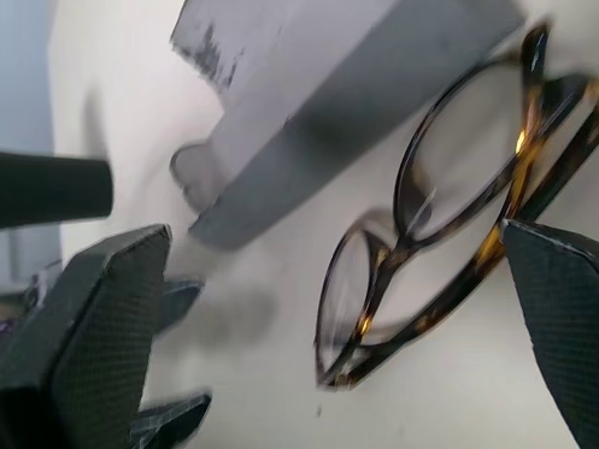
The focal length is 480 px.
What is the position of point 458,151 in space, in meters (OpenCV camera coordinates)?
(0.046, -0.021, 0.136)

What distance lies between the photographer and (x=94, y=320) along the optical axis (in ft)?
0.21

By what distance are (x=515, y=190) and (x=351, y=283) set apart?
77 mm

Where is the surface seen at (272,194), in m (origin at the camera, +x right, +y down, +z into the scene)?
(-0.011, -0.013, 0.203)

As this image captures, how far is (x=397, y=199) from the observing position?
15.1 cm

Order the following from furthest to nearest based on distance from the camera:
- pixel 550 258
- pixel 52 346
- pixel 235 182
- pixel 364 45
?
pixel 235 182 > pixel 364 45 > pixel 550 258 > pixel 52 346

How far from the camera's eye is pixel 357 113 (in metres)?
0.15

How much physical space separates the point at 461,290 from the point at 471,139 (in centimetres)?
4.2

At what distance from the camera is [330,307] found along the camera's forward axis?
0.19 m

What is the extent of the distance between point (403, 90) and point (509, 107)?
0.03 m

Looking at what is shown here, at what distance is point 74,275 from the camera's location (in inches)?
2.74

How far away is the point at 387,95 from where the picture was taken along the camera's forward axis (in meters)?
0.15

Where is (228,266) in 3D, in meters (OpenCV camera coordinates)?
(-0.040, 0.023, 0.267)

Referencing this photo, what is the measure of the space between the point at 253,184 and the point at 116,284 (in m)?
0.13

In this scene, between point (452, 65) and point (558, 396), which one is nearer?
point (558, 396)

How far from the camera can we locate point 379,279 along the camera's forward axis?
0.16m

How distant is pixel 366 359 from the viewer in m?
0.17

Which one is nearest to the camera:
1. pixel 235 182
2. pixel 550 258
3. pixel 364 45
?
pixel 550 258

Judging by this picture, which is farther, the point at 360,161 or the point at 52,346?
the point at 360,161

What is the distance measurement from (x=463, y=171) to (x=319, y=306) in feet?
0.29

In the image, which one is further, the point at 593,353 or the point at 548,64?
the point at 548,64

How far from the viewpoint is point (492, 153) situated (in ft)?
0.42

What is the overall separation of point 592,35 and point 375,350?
0.11 m
